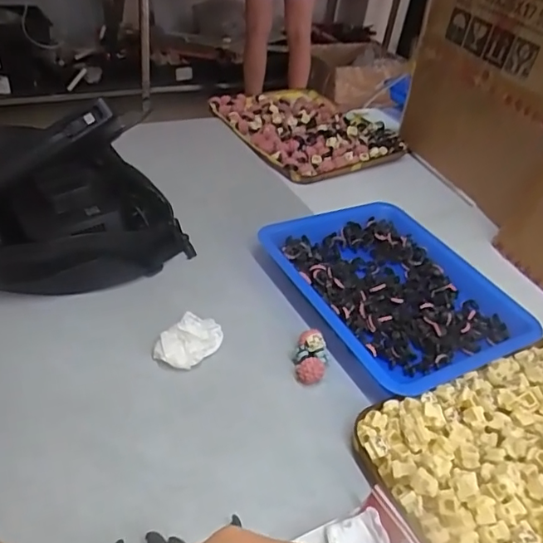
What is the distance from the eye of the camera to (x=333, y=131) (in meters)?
0.691

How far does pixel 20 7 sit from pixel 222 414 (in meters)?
2.309

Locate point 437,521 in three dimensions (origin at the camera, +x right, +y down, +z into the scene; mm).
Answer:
(96, 144, 302)

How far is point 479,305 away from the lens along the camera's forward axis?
0.477 metres

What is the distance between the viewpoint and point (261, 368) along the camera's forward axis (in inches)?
15.86

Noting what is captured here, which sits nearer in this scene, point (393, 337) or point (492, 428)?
point (492, 428)

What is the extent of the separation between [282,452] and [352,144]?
1.506 feet

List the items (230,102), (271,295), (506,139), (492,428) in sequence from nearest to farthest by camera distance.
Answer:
(492,428) → (271,295) → (506,139) → (230,102)

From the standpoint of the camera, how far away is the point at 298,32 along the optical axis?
230.9cm

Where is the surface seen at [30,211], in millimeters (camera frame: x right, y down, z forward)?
(-198, -49, 430)

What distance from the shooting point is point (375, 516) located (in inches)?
11.89

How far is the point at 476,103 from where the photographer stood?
0.597 m

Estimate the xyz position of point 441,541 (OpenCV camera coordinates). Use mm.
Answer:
(96, 152, 295)

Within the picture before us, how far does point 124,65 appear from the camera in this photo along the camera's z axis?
7.597ft

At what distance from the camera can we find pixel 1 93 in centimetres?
209.8

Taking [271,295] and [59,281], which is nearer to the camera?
[59,281]

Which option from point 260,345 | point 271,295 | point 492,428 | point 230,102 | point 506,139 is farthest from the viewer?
point 230,102

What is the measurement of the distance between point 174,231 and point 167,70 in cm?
210.9

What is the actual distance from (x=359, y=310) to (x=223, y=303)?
0.116m

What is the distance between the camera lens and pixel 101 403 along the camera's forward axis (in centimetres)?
35.9

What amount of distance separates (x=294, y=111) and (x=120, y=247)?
15.96 inches

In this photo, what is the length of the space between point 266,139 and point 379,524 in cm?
50.3
